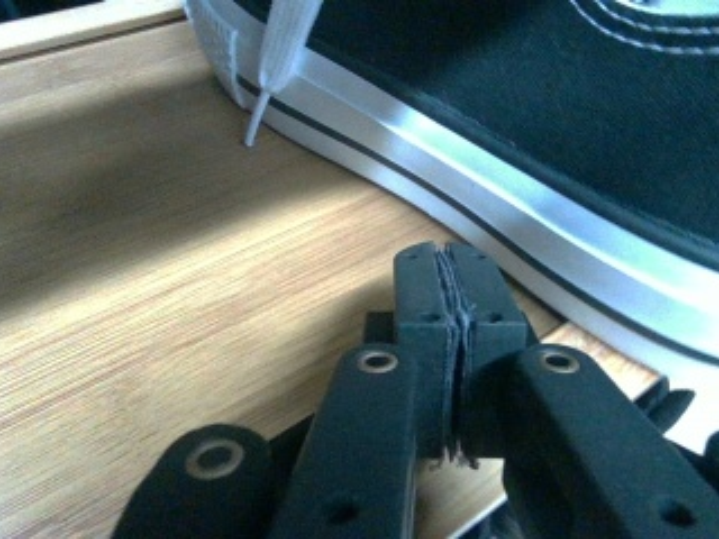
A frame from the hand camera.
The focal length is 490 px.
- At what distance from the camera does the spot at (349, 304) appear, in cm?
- 11.6 cm
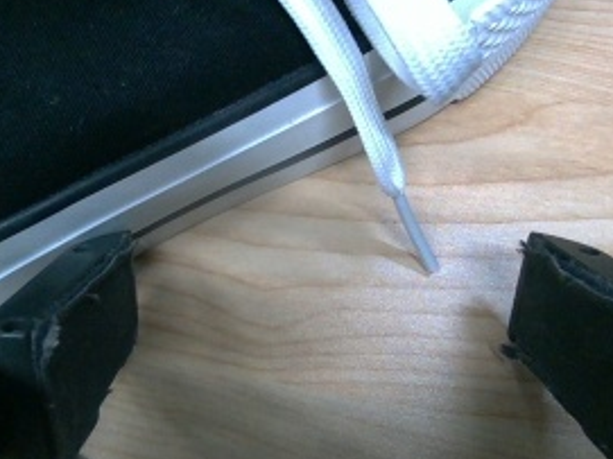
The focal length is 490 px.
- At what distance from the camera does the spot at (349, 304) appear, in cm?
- 10.8 cm
